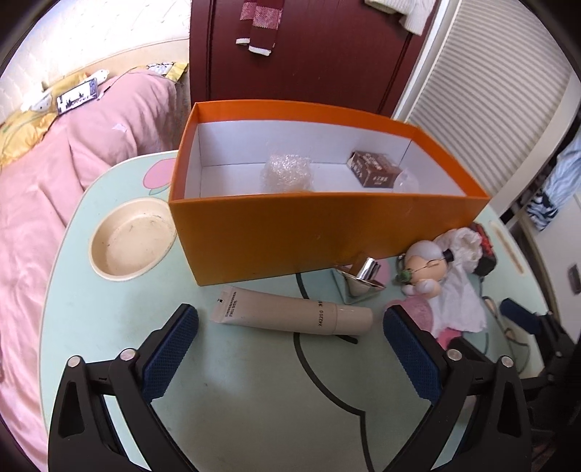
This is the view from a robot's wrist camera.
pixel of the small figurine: (425, 267)
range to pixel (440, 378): 2.0 inches
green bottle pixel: No green bottle visible
